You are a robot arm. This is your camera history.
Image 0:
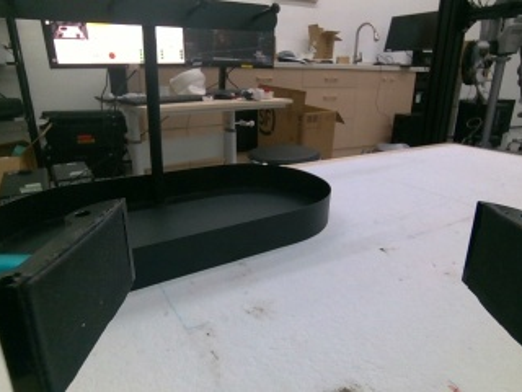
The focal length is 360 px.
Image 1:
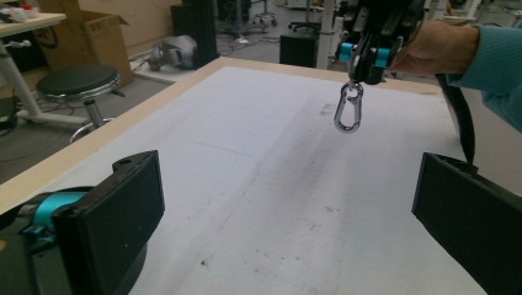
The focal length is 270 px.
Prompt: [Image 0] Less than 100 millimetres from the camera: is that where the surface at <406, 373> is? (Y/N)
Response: N.

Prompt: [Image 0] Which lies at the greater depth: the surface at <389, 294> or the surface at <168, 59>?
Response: The surface at <168, 59>, I'd say.

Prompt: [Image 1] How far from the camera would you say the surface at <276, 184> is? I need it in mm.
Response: I'd estimate 335 millimetres.

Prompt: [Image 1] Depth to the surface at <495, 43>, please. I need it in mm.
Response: Its depth is about 283 millimetres.

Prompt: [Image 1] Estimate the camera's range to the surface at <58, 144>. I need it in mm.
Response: 1529 millimetres, roughly.

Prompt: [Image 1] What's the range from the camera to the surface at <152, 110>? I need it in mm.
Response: Close to 526 millimetres.

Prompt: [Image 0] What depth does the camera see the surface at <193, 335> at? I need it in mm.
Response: I'd say 194 millimetres.

